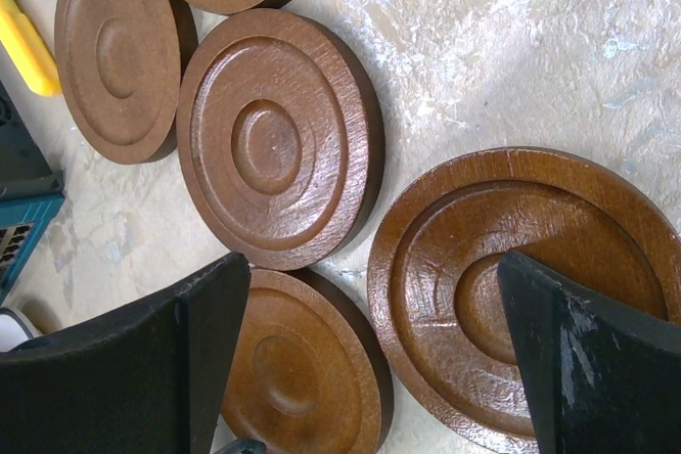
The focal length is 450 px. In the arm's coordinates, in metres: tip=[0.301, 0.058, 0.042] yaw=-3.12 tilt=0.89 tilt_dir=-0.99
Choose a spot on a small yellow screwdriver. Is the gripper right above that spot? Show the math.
Small yellow screwdriver: pixel (18, 37)
Where the gripper would land: (398, 250)
Offset right in the image ≈ -0.253 m
Offset up in the image ≈ 0.101 m
Image right, in the arm's axes = (cos(yaw), sin(yaw)) = (cos(-3.12), sin(-3.12)) = (-1.000, -0.022)
Image up, in the arm's axes = (-sin(yaw), cos(yaw)) = (0.022, -1.000)
Move = offset right · image right + offset up · image up = -0.253 · (-1.000, -0.022) + 0.101 · (0.022, -1.000) = (0.255, -0.095) m
Target = tip + move = (0.301, 0.058) + (0.255, -0.095) = (0.556, -0.037) m
Distance to move = √(0.255² + (-0.095)²) = 0.272 m
Lined up (within 0.02 m)? 0.272 ≥ 0.02, so no
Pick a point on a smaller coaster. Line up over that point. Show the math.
Smaller coaster: pixel (308, 402)
Where the gripper would land: (398, 250)
Offset right in the image ≈ -0.052 m
Offset up in the image ≈ -0.083 m
Image right, in the arm's axes = (cos(yaw), sin(yaw)) = (cos(-3.12), sin(-3.12)) = (-1.000, -0.022)
Image up, in the arm's axes = (-sin(yaw), cos(yaw)) = (0.022, -1.000)
Move = offset right · image right + offset up · image up = -0.052 · (-1.000, -0.022) + (-0.083) · (0.022, -1.000) = (0.050, 0.084) m
Target = tip + move = (0.301, 0.058) + (0.050, 0.084) = (0.351, 0.142) m
Distance to move = √(0.050² + 0.084²) = 0.098 m
Lined up before the move (within 0.02 m)? 0.098 ≥ 0.02, so no
